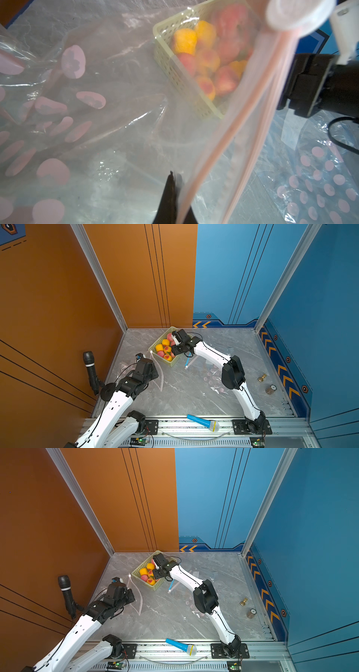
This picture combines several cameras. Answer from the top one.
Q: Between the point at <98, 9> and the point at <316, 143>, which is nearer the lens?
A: the point at <98, 9>
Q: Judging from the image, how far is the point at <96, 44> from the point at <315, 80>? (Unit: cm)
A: 36.8 centimeters
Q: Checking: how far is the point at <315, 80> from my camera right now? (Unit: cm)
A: 13.6 centimeters
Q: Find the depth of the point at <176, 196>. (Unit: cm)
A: 7.2 centimeters
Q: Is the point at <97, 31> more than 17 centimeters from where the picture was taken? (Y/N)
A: Y
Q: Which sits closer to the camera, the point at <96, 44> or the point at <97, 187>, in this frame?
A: the point at <97, 187>
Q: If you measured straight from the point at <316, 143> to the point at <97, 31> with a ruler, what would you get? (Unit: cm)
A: 69.1 centimeters
